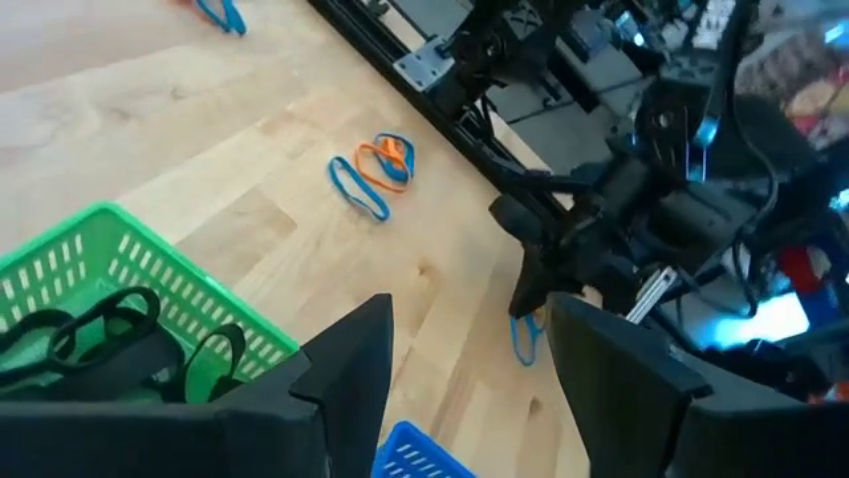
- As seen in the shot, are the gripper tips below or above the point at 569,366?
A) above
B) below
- A)
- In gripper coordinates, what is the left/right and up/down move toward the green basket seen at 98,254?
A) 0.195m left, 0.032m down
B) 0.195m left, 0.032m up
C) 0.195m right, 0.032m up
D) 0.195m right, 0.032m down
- A)
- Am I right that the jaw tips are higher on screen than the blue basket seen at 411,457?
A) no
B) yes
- B)
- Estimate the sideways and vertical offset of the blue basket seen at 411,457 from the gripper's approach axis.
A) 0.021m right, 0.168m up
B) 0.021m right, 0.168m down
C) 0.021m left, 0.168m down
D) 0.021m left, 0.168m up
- C)
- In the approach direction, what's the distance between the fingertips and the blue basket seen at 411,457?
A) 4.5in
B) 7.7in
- A)
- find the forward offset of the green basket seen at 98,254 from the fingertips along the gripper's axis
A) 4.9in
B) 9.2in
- A)
